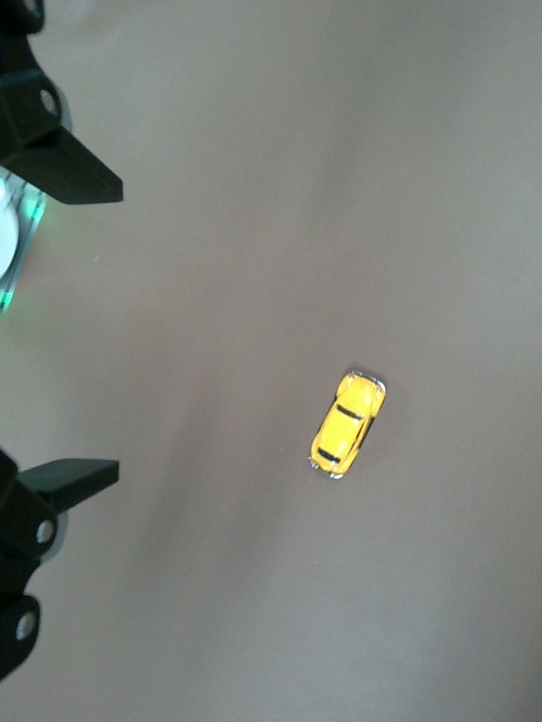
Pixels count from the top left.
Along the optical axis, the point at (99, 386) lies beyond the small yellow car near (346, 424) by 14.0 centimetres.
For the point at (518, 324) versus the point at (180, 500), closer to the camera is the point at (518, 324).
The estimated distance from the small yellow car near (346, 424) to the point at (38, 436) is 43.6 centimetres.
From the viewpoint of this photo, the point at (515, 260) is 42.8 centimetres away.
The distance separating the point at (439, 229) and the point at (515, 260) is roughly 7.9 centimetres.
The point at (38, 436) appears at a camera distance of 60.8 centimetres.
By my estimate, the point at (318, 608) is 47.3 centimetres from the camera.
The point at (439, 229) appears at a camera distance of 45.3 centimetres.
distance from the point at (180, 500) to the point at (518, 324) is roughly 42.3 centimetres
